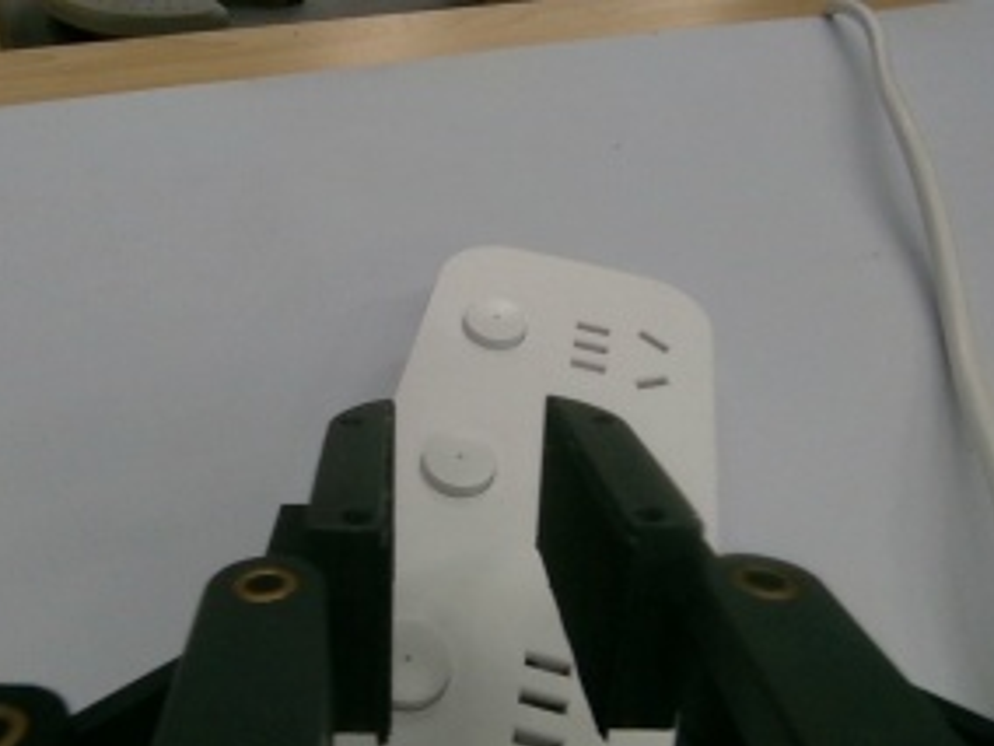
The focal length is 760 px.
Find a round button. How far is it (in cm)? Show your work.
Pixel: (456, 457)
Endpoints: (421, 465), (495, 465)
Size in the image = 495 - 421 = 74 px
True size ≈ 1.4 cm
Depth = focal length * true size / size in the image = 760 * 1.4 / 74 = 14.4 cm
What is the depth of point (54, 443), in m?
0.18
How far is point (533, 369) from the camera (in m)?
0.17
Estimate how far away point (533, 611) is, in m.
0.13
